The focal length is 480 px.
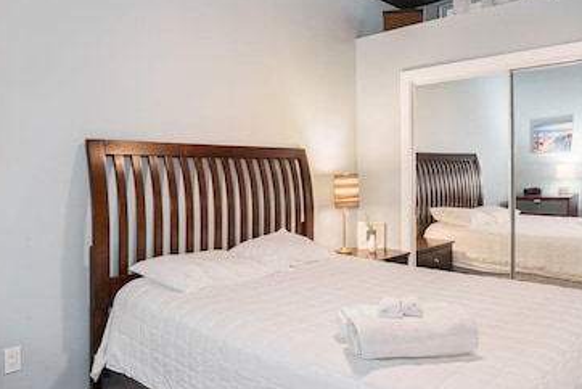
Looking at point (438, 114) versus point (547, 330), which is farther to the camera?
point (438, 114)

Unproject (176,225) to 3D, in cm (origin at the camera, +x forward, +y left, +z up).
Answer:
(300, 70, -19)

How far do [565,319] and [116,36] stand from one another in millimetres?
2716

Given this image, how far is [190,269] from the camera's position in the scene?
2.53 metres

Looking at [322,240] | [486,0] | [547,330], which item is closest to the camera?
[547,330]

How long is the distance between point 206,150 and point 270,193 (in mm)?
617

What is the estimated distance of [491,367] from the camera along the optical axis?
142 centimetres

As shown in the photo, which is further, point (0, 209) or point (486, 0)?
point (486, 0)

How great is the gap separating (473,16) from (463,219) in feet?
5.12

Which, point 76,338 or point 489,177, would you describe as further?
point 489,177

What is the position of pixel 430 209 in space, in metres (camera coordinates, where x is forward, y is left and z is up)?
(3.99, -1.18, -0.13)

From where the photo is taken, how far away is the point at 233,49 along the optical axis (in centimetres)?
342

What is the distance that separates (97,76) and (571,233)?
124 inches

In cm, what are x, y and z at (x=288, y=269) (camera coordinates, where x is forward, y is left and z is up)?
(294, 1, -45)

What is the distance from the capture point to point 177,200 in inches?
119

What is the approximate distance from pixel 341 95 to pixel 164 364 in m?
2.81

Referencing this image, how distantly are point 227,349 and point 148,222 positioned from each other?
4.32 feet

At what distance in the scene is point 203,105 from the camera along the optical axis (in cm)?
326

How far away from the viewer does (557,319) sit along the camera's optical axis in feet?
5.99

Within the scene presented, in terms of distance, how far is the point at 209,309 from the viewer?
83.7 inches

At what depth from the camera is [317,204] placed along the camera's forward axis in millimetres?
4077

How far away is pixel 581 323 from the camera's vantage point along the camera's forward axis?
70.1 inches

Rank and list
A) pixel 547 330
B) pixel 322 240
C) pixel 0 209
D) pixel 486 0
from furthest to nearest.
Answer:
pixel 322 240
pixel 486 0
pixel 0 209
pixel 547 330
